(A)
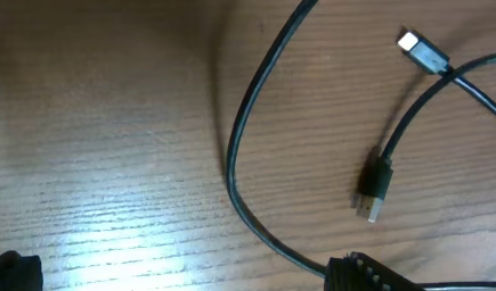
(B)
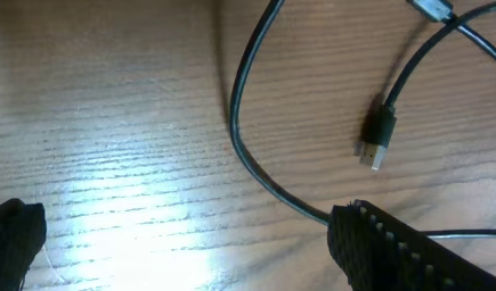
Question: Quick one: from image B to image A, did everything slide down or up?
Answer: down

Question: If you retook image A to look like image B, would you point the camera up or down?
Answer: down

